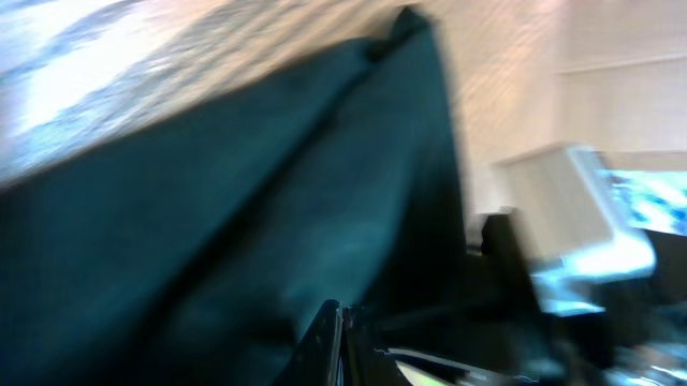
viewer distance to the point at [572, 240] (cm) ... 9.4
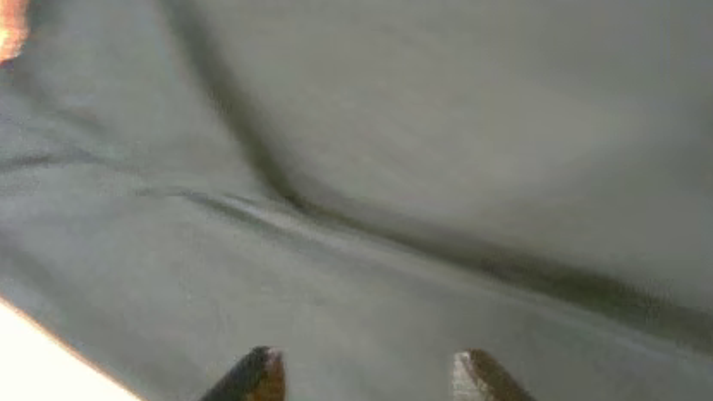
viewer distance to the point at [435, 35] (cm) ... 22.1
